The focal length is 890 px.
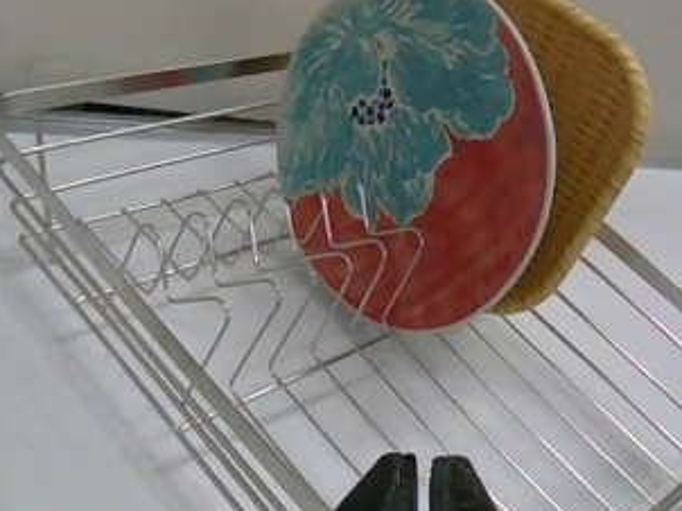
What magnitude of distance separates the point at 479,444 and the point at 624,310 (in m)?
0.220

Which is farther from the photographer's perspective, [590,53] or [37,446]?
[590,53]

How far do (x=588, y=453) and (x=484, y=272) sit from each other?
154mm

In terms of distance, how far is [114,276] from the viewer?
454 millimetres

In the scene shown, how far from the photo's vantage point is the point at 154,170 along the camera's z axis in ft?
2.251

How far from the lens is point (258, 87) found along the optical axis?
0.756m

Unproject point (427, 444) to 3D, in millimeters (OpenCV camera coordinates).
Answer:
(55, 118, 545)

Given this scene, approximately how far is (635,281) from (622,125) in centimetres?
25.4

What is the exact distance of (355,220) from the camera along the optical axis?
23.15 inches

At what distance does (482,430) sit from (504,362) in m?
0.072

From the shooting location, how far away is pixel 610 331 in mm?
678

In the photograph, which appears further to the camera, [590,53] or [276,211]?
[276,211]

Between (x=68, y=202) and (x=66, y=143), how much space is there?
0.055m

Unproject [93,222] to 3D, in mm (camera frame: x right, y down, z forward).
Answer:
(-163, -20, 622)

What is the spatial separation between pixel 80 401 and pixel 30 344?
0.162 ft

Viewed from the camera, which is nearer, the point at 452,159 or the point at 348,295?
the point at 452,159

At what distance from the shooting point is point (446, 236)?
54.2 cm

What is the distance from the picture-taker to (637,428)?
0.601 metres

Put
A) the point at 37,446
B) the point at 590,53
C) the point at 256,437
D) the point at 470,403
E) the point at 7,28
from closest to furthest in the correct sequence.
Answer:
the point at 256,437, the point at 37,446, the point at 590,53, the point at 470,403, the point at 7,28

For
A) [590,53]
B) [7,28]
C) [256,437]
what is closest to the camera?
[256,437]

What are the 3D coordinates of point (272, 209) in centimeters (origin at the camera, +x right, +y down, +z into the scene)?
(-5.0, -3.3, 68.6)

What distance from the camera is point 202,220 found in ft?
2.152

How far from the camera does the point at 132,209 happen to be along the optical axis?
64.7 centimetres
